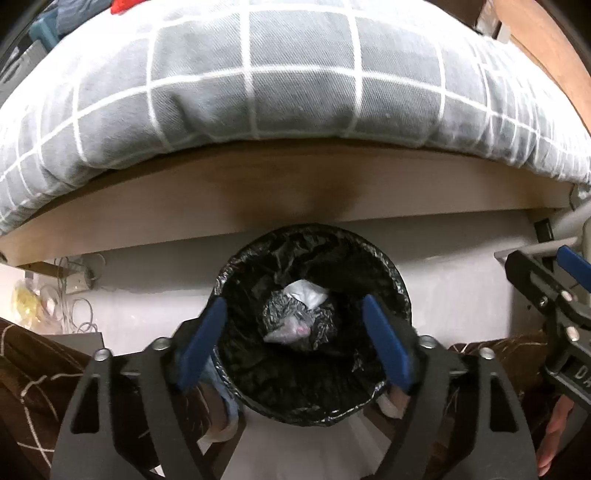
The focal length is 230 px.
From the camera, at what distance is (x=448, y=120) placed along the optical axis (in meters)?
0.09

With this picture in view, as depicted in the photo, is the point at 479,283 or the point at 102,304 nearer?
the point at 102,304

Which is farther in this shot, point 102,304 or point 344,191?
point 102,304

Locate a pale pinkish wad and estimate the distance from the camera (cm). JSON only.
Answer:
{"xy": [290, 332], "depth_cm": 40.1}

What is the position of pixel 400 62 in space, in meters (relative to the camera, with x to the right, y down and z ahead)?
(0.051, -0.086, 0.074)

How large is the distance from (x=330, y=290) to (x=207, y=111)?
0.38 meters

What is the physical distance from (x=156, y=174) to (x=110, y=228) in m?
0.15

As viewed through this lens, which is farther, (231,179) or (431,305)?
(431,305)

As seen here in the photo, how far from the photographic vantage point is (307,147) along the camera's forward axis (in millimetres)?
146

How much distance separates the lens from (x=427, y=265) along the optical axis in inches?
21.83

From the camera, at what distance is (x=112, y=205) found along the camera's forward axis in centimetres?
16.7

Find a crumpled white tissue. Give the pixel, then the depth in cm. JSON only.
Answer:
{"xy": [308, 295], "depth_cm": 42.1}

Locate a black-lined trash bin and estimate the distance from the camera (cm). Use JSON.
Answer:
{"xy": [400, 291], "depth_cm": 28.1}

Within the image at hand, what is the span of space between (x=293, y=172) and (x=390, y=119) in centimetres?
9.5

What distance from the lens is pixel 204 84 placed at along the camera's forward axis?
7.4 cm

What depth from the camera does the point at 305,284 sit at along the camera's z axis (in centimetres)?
42.4

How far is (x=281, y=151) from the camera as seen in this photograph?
5.76 inches

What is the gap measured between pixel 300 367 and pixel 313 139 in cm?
36.8

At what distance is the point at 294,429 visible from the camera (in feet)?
1.39

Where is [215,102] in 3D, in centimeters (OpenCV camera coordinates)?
(-3.4, -6.1, 8.1)
